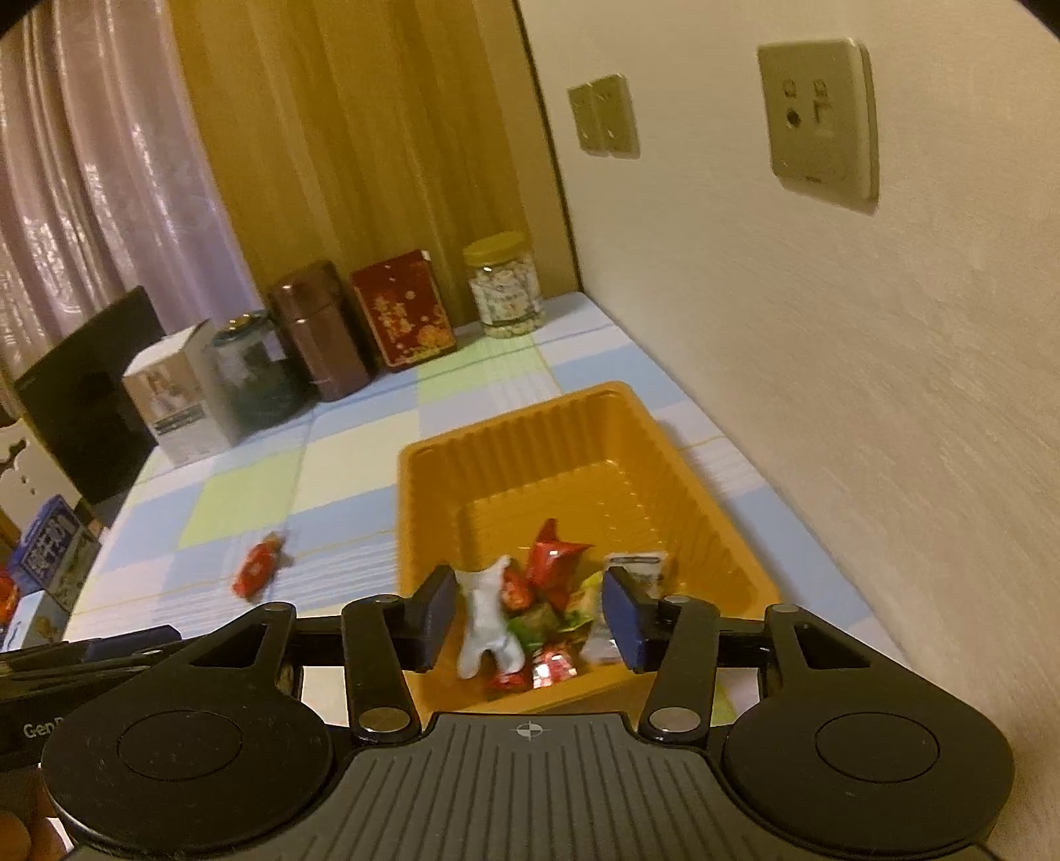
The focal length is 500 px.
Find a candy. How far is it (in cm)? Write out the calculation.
Location: (554, 560)
Edges: (529, 553), (574, 572)
Size in pixels = sqrt((574 - 529)^2 + (572 - 553)^2) = 49 px
True size ≈ 3.5 cm
Depth = focal length * true size / size in pixels = 500 * 3.5 / 49 = 35.7 cm
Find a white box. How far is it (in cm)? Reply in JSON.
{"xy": [174, 387], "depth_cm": 59.6}
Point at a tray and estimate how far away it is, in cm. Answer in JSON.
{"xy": [587, 458], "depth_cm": 45.7}
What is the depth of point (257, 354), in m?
0.643
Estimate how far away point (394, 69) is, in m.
0.530
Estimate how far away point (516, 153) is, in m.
0.650
